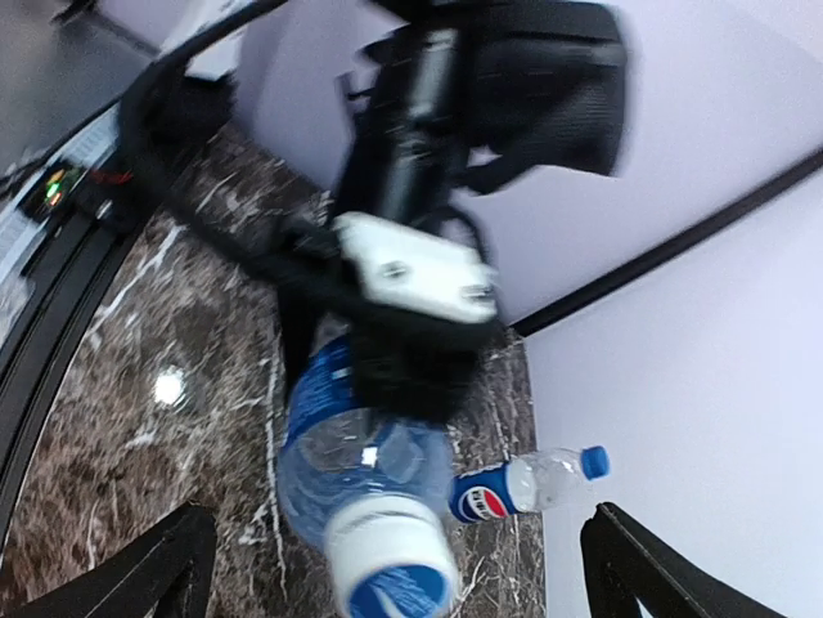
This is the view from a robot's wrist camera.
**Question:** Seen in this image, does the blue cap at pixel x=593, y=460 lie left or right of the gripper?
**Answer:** right

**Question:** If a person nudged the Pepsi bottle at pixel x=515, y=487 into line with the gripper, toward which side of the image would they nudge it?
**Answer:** left

